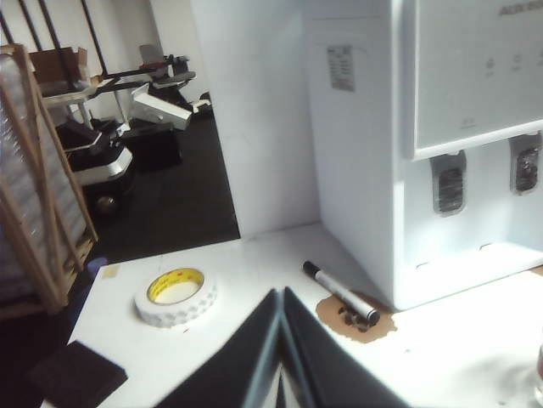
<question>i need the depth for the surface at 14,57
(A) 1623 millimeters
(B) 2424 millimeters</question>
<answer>A</answer>
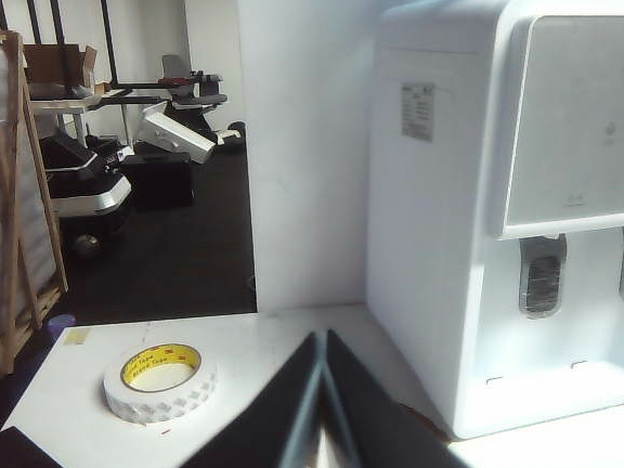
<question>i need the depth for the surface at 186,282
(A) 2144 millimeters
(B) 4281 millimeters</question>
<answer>A</answer>
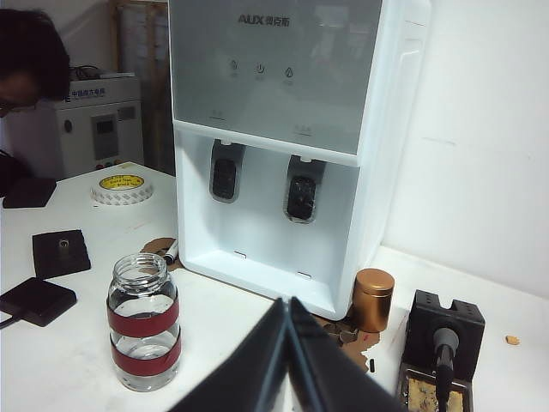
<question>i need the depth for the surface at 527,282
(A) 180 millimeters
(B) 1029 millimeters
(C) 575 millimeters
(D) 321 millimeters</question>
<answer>C</answer>
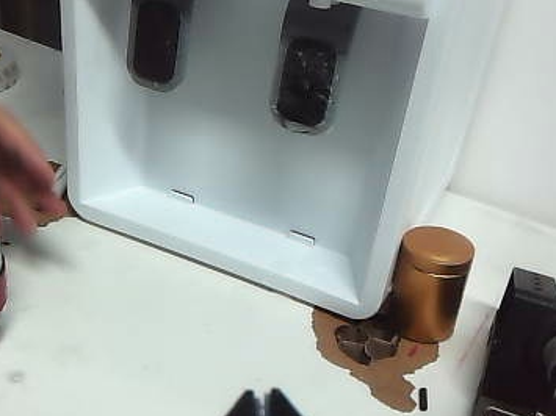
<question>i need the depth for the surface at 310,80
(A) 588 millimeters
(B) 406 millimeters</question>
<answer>B</answer>
